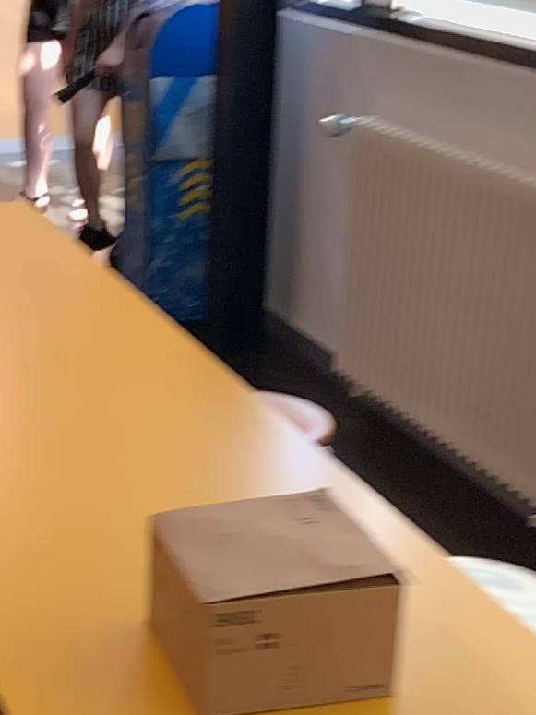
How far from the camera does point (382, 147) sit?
408cm

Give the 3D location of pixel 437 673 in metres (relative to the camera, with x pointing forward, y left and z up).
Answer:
(1.28, -0.15, -0.27)

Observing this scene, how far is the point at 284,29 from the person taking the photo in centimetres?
466

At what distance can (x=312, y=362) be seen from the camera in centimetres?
450

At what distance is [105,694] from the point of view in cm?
121

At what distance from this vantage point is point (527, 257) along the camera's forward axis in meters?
3.50

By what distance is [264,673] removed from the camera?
3.91 ft

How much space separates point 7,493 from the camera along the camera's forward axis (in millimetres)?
1586

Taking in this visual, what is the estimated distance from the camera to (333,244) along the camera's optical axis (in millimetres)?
4516

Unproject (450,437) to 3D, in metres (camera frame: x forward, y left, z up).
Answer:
(3.96, -0.48, -0.21)

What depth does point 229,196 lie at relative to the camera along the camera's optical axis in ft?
15.6
